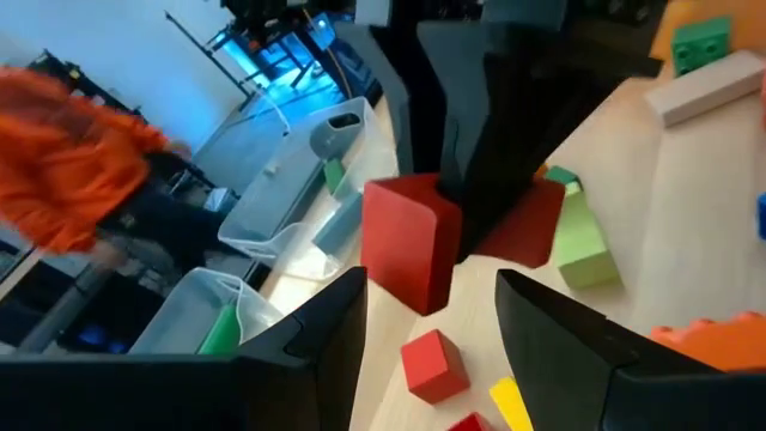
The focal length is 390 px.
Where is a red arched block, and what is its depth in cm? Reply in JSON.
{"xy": [411, 219], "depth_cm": 10.3}
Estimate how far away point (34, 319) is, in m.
2.40
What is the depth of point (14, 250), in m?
2.42
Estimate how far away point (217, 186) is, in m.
3.86
